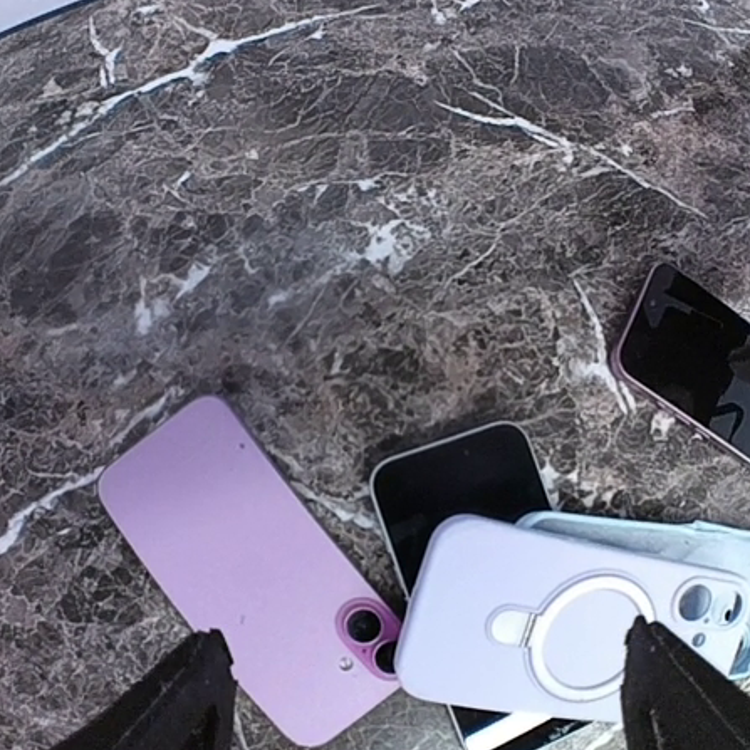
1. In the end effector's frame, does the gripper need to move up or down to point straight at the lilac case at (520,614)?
In gripper coordinates, the vertical direction toward the lilac case at (520,614) is down.
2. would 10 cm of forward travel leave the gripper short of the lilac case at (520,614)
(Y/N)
N
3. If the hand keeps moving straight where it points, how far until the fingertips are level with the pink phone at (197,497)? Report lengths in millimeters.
Looks like 113 mm.
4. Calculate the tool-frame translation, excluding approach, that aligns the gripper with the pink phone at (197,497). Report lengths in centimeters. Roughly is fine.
Go 9 cm to the left and 5 cm down.
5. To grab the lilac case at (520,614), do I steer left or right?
Easy: right.
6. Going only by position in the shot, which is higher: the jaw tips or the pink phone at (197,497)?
The pink phone at (197,497) is higher in the shot.
